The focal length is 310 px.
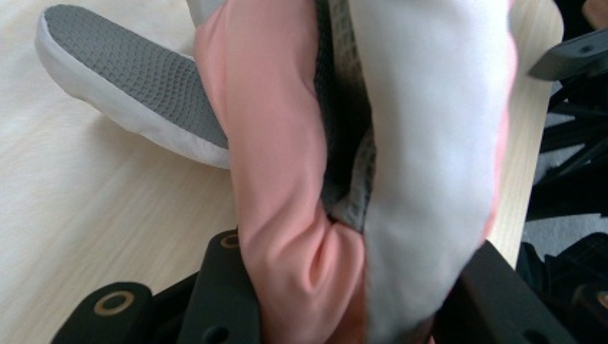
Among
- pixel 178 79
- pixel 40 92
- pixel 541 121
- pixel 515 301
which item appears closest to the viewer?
pixel 515 301

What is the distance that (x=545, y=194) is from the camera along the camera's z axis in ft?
1.302

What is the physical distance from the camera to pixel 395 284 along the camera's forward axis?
0.062 metres

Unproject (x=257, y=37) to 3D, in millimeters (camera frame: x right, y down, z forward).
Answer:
(-9, -27, 61)

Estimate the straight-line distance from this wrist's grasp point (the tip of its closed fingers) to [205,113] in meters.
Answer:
0.051

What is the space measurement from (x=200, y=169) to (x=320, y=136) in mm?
86

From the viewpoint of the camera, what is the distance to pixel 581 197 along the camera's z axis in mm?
361

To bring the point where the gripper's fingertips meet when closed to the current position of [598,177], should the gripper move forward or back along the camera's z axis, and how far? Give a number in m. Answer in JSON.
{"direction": "forward", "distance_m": 0.227}

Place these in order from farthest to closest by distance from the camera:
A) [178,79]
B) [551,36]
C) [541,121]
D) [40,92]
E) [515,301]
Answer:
[551,36] → [541,121] → [40,92] → [178,79] → [515,301]

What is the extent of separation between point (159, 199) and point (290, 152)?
0.280 feet

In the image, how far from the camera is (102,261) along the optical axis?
0.113 m

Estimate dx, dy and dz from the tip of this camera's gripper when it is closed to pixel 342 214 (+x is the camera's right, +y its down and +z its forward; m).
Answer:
(-0.002, 0.001, -0.048)

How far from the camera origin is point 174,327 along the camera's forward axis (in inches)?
2.74

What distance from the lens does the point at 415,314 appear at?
0.065m

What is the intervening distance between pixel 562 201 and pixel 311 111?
1.486 feet

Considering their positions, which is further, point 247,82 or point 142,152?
point 142,152

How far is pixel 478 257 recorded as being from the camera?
0.070 metres

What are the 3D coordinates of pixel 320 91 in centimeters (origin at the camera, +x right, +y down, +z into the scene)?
(0.3, -1.7, 6.5)

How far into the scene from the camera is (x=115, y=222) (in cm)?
11.7

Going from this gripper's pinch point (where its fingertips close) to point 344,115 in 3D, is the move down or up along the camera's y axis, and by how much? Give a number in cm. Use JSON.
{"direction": "up", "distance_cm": 2.0}

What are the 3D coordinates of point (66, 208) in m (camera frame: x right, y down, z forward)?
(-0.086, 0.013, 0.112)

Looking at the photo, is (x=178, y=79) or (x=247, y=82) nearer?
(x=247, y=82)

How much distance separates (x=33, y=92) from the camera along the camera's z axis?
11.4 cm

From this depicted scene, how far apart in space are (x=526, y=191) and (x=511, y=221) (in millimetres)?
32

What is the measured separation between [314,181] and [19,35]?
0.433ft

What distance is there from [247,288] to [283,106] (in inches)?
1.52

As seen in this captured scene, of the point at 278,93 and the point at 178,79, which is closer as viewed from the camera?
the point at 278,93
